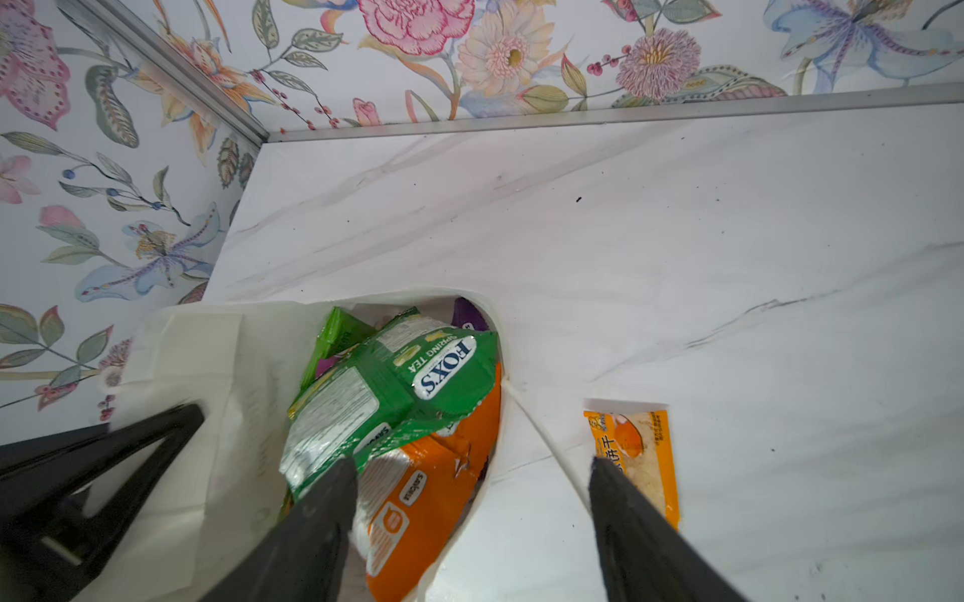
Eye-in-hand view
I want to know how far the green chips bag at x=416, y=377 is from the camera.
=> roughly 7.6 in
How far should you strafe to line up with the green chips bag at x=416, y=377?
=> 1.1 in to the left
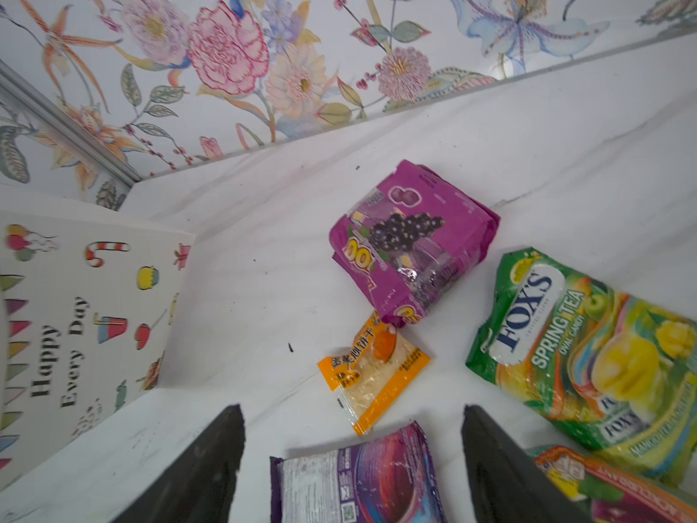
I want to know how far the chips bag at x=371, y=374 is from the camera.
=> roughly 11.8 in
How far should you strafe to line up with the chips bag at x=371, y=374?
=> 1.0 in to the right
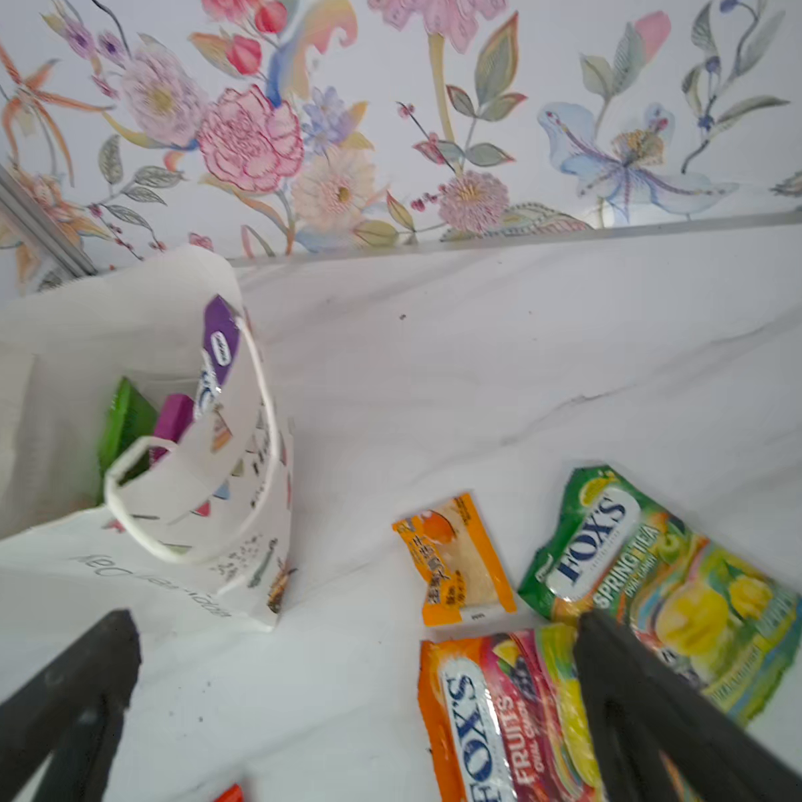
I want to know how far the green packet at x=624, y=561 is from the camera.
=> roughly 13.3 in
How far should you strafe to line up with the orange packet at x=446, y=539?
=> 3.4 in to the right
